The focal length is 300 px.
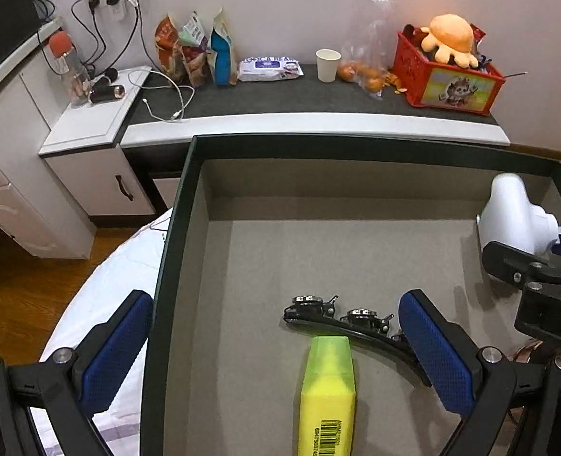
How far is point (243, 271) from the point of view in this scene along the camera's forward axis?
0.572ft

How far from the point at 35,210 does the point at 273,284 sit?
0.883 meters

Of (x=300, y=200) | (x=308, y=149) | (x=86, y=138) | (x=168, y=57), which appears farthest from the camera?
(x=168, y=57)

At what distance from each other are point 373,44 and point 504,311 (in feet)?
2.737

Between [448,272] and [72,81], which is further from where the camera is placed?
[72,81]

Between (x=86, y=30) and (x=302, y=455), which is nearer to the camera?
(x=302, y=455)

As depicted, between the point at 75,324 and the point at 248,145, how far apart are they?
166mm

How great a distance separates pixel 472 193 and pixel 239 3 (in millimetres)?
853

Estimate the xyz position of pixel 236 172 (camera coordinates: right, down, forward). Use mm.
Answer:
(-27, -34, 175)

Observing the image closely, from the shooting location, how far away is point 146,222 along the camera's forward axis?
994 millimetres

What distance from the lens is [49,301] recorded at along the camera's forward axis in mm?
860

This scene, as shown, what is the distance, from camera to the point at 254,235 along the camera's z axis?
186 millimetres

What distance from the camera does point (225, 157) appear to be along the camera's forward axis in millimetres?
166

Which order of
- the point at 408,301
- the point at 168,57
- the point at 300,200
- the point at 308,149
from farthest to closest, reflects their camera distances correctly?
the point at 168,57, the point at 300,200, the point at 308,149, the point at 408,301

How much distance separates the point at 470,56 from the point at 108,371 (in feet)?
3.253

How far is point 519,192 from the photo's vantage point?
151 millimetres

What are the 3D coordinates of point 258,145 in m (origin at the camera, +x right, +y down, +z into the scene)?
(-0.013, -0.046, 0.161)

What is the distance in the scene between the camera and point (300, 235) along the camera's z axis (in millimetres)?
186

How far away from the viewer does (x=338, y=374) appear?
0.420ft

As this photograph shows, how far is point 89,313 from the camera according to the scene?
161 millimetres

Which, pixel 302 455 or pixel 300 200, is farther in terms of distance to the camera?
pixel 300 200

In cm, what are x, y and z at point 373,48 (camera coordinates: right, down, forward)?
(28.5, -53.3, 73.6)

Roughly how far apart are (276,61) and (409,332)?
923 mm
